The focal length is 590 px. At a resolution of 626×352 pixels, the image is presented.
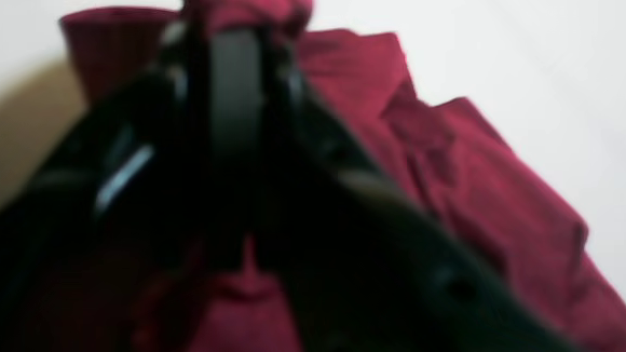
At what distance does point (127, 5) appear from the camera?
0.292 meters

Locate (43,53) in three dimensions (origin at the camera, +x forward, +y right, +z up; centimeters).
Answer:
(26.5, -13.1, 5.9)

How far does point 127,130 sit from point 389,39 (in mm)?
278

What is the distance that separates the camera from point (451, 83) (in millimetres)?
349

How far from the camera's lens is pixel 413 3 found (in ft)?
1.208

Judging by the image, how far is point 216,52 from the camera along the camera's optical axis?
100mm

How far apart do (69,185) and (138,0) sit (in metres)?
0.251

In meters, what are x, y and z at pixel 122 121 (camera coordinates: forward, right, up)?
(0.085, -0.029, 0.008)

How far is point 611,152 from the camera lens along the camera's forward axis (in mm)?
370

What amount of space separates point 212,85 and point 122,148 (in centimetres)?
2.3

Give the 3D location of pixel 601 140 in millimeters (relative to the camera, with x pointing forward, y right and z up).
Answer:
(372, 163, 23)

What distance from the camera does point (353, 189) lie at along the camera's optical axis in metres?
0.079

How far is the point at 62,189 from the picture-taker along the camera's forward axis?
72mm

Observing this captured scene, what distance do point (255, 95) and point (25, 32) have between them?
220mm

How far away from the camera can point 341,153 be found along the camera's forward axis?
0.087 metres

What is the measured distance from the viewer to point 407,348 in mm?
66

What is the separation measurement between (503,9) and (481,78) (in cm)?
6.6
